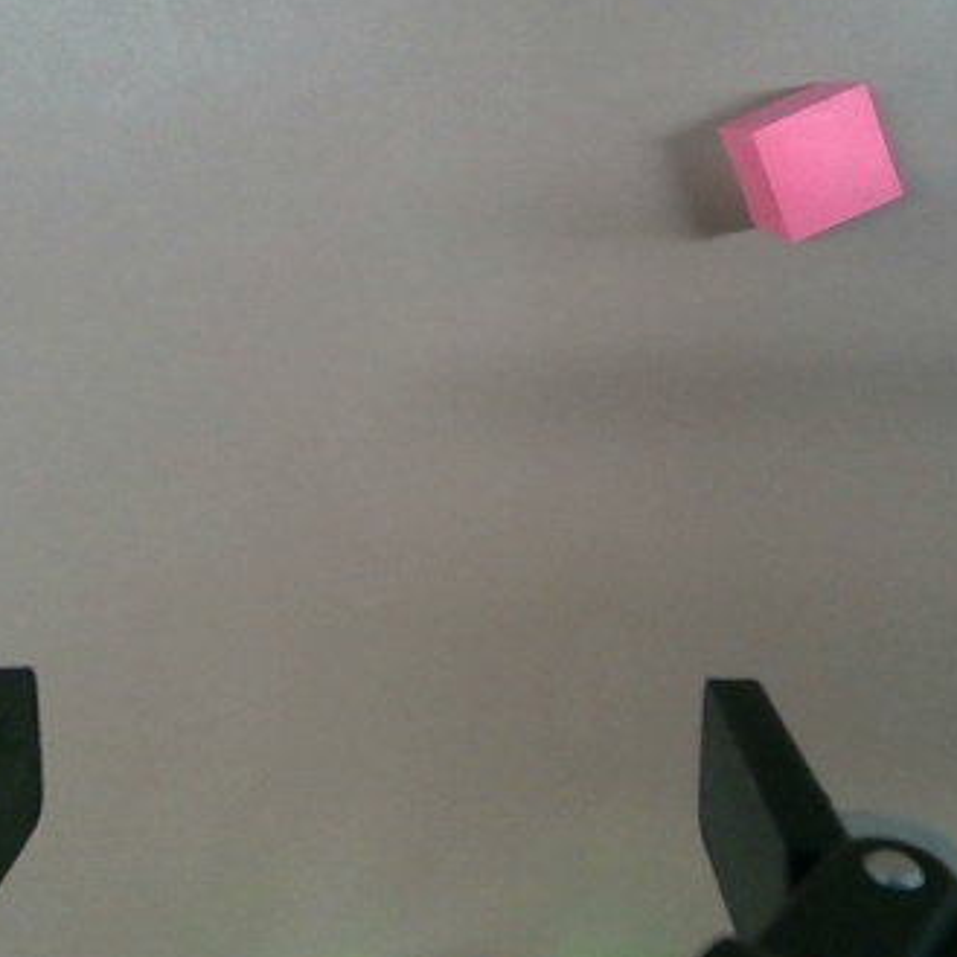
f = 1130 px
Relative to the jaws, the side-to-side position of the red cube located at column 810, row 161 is 188 mm right.
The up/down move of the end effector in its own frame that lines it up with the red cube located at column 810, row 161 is 103 mm up.
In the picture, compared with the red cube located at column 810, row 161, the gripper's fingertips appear lower.
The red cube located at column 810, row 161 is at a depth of 546 mm.
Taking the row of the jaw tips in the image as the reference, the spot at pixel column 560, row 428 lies above it.
